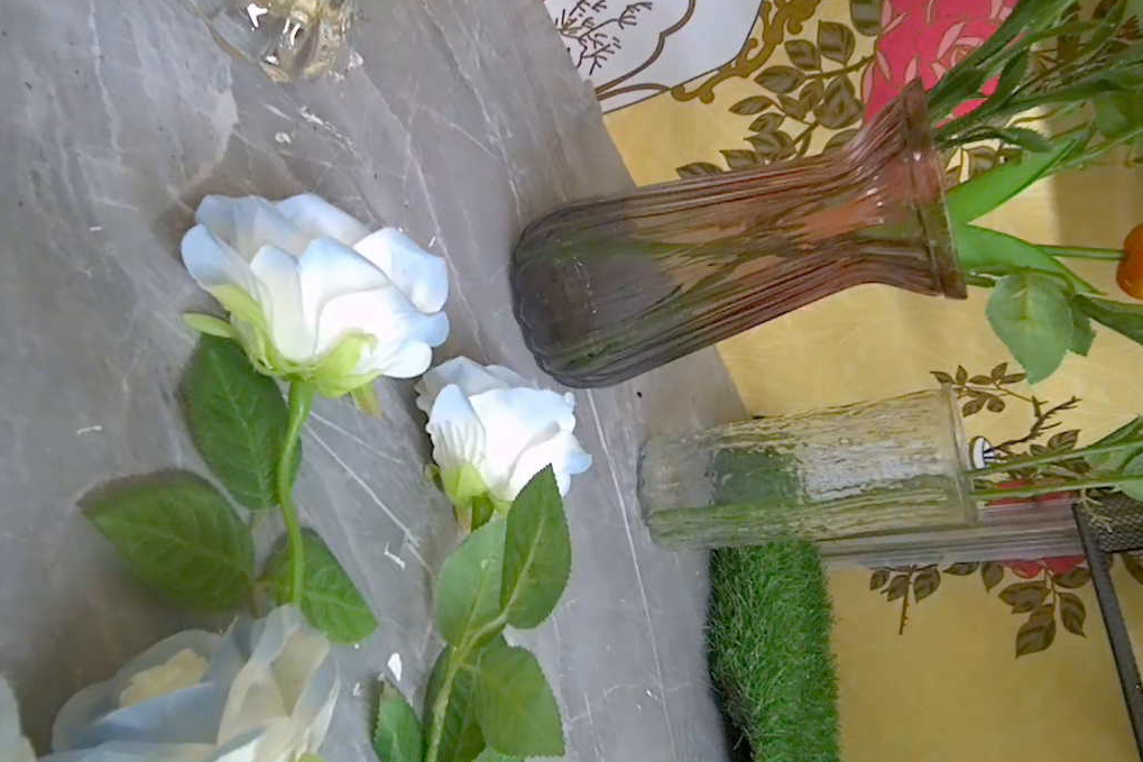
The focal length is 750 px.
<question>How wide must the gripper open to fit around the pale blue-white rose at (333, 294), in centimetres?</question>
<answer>The pale blue-white rose at (333, 294): about 5.3 centimetres.</answer>
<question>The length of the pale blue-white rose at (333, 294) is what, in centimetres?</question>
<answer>8.7 centimetres, roughly.</answer>
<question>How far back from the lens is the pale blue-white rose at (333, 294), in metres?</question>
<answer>I'd say 0.232 metres.</answer>
